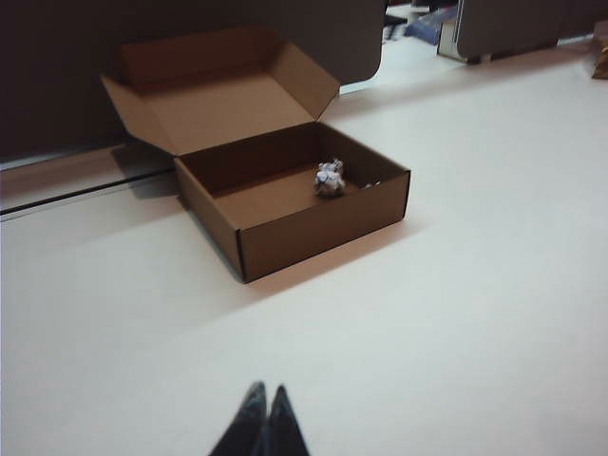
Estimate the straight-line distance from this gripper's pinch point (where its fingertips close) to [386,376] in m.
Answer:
0.253

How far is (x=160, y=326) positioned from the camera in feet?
1.235

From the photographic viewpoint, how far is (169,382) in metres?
0.330

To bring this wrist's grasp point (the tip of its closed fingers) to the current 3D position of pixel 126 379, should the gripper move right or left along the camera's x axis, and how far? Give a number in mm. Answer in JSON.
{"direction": "left", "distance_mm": 133}

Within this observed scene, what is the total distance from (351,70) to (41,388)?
71.1 cm

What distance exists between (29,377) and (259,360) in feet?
0.588

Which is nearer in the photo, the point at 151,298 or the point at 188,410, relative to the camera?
the point at 188,410

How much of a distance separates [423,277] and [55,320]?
0.339m

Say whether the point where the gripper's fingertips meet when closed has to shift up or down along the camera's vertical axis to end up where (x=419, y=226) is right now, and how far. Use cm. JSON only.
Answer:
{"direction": "up", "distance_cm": 4.1}

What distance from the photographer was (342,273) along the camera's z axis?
426mm

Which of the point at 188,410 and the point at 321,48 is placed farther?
the point at 321,48

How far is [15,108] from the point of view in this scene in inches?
23.38

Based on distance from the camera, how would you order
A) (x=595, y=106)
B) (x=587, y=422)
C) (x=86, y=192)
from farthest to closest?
(x=595, y=106) → (x=86, y=192) → (x=587, y=422)

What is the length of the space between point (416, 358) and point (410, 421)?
0.177ft

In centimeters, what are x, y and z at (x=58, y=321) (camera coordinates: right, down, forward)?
(-22.6, 8.2, 38.6)

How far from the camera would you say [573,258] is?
431 millimetres

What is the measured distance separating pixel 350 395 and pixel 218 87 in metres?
0.488

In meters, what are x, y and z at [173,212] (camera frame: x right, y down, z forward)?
(-0.169, -0.021, 0.527)

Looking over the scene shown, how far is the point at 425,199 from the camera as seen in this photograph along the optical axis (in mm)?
530

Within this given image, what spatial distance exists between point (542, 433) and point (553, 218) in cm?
27.6

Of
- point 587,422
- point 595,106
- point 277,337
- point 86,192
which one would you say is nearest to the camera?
point 587,422

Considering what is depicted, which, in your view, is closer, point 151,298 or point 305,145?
point 151,298

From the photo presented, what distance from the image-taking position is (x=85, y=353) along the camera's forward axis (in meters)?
0.355

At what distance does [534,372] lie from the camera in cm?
32.6

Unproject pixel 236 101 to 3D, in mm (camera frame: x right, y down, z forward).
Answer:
(-108, -182, 613)

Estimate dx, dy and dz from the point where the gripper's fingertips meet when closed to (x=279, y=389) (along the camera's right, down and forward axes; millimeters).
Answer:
(-15, 82, 226)

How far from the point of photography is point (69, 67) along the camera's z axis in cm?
59.9
